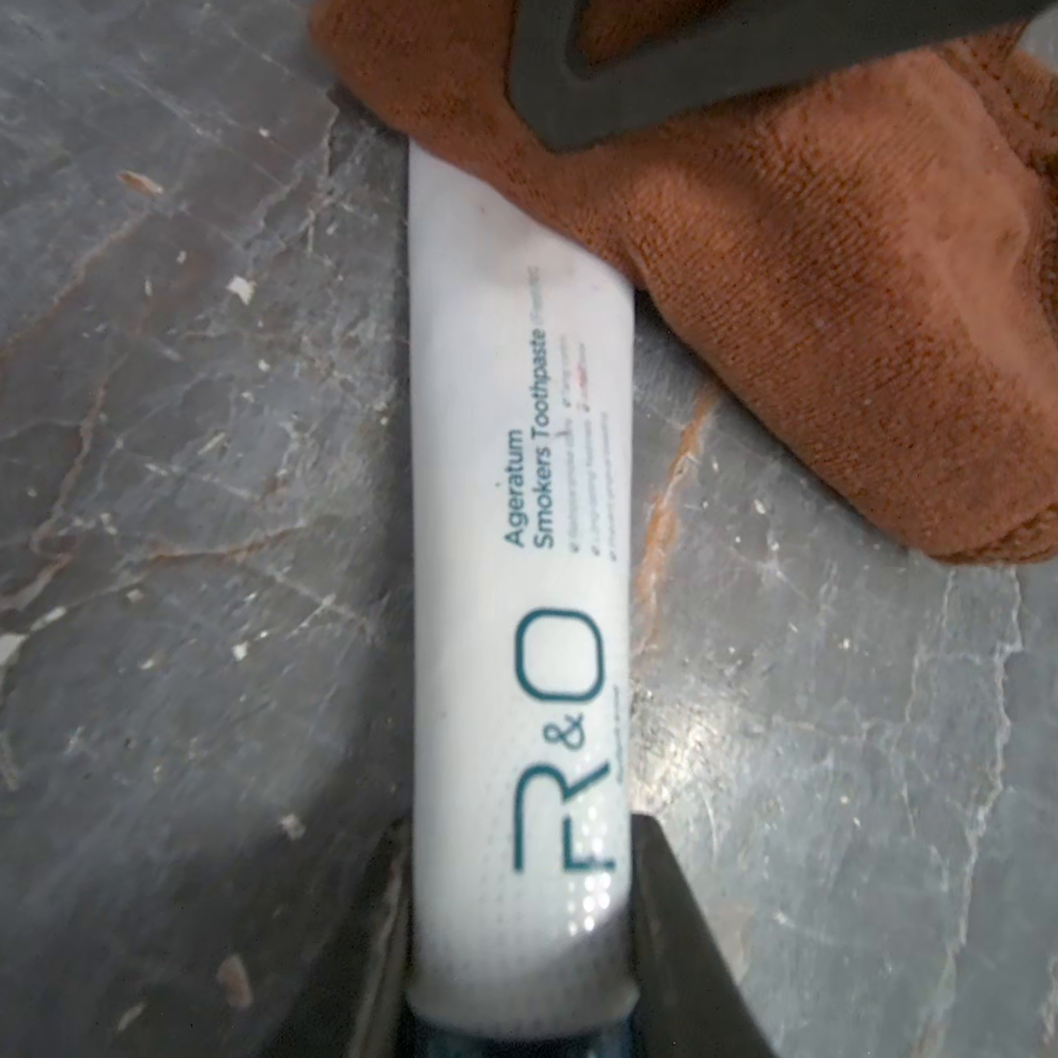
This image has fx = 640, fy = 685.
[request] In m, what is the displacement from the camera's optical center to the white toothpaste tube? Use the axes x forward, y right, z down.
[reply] 0.107, 0.001, -0.027
